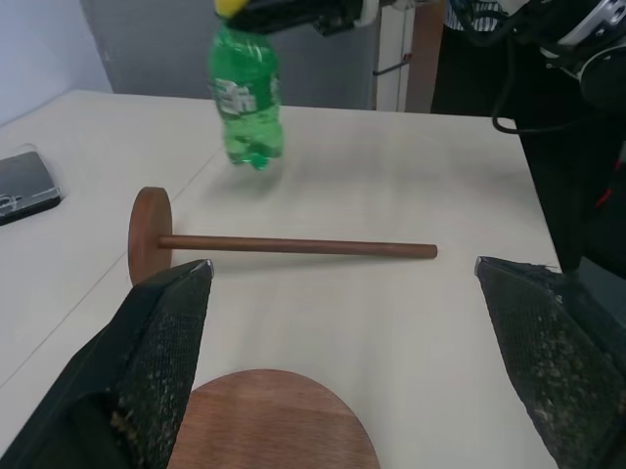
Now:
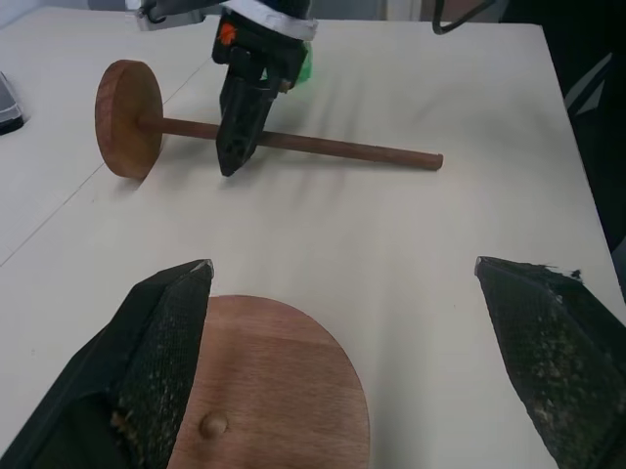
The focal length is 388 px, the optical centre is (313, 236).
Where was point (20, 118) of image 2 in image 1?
[57, 197]
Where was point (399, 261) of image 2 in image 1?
[401, 336]
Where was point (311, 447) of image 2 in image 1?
out of view
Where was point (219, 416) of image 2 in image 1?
out of view
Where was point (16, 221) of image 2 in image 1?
[56, 295]
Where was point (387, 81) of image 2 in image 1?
[383, 167]
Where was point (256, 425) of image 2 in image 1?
out of view
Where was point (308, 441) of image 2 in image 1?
out of view
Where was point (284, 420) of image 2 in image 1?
out of view
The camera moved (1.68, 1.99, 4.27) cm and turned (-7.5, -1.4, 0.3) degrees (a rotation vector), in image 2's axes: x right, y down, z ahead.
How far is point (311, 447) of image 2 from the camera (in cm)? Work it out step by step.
In image 1: out of view, so can't triangulate
Depth ≈ 16.5 cm
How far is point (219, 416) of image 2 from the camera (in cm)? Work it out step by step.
In image 1: out of view, so can't triangulate
Depth ≈ 17.4 cm
